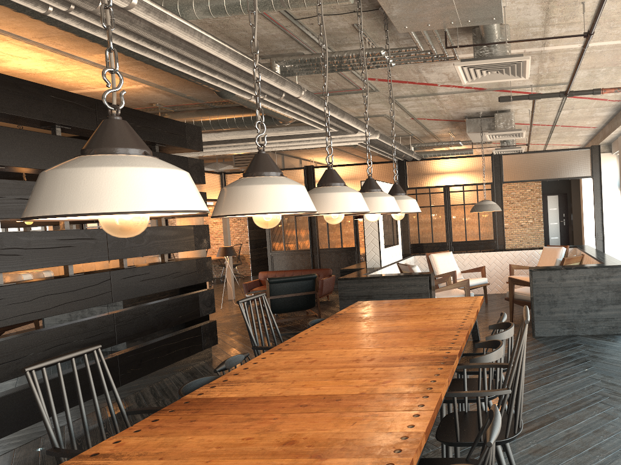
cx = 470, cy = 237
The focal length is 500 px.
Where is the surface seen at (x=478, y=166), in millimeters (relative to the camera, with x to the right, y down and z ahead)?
(151, -1452, 10248)

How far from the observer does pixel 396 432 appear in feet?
5.62

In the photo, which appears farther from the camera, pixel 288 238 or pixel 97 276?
pixel 288 238

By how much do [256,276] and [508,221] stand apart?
803 centimetres

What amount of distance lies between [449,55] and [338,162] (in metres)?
8.89

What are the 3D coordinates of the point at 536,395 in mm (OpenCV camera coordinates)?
(546, 1301, 4145)

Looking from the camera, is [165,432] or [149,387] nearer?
[165,432]

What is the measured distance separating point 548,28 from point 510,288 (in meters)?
3.53

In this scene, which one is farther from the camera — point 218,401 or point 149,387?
point 149,387

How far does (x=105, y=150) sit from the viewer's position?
110 cm

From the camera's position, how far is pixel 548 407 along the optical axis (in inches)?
153

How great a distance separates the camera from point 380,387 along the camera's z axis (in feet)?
7.17

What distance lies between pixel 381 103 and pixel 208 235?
9.02 ft

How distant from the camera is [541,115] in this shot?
8.41 meters

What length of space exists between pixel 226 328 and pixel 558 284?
5146 millimetres

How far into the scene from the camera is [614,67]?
574cm

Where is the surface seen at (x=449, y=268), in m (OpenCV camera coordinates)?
(-0.37, 0.54, 8.74)

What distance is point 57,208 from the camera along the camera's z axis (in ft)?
3.29

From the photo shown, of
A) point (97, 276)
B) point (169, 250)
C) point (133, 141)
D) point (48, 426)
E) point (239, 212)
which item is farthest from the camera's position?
point (169, 250)

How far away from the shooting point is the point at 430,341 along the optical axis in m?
2.94

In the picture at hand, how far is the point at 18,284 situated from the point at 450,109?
532 cm

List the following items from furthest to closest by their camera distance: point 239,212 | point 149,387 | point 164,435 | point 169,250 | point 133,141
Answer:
point 169,250 → point 149,387 → point 164,435 → point 239,212 → point 133,141

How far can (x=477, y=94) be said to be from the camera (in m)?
6.63
